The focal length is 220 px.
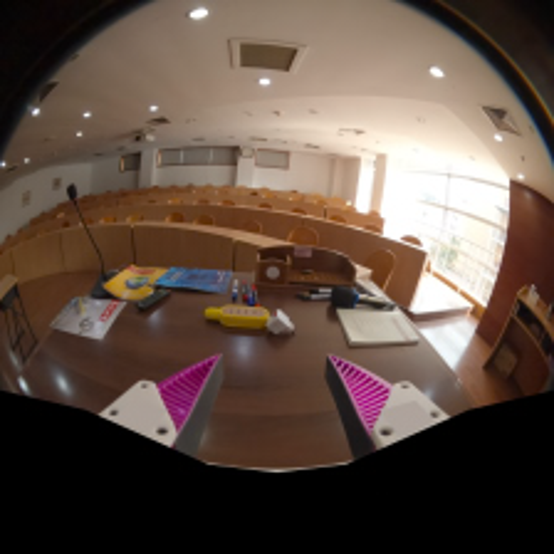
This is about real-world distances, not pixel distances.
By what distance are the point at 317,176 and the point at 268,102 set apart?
4975 mm

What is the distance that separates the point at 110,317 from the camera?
500 millimetres

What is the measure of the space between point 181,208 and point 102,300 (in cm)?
341.5

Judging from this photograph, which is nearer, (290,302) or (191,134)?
(290,302)

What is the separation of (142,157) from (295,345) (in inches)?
317.30

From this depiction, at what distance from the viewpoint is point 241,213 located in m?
3.291

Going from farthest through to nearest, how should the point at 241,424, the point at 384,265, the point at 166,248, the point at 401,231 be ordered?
the point at 401,231 > the point at 166,248 > the point at 384,265 > the point at 241,424

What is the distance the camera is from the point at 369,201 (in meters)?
5.988

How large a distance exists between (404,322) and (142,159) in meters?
8.204

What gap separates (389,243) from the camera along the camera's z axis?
240.3 cm

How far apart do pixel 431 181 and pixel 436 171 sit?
311 mm

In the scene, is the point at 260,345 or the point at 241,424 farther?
the point at 260,345

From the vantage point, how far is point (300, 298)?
0.778 m

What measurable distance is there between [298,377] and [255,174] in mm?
7110

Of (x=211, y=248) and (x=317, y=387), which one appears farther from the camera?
(x=211, y=248)

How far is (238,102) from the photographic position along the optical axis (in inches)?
82.57

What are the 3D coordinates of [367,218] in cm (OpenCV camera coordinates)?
(169.9, -108.5, 375.1)

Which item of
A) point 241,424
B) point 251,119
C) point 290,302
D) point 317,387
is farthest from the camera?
point 251,119

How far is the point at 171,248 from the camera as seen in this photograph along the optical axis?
2.469 meters

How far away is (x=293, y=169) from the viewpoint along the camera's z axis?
6.583 m

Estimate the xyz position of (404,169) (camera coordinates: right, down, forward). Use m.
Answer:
(3.404, -2.865, 4.526)

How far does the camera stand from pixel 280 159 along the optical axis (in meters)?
6.426

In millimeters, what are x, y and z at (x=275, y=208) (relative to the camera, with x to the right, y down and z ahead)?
(-32, -1316, 4103)
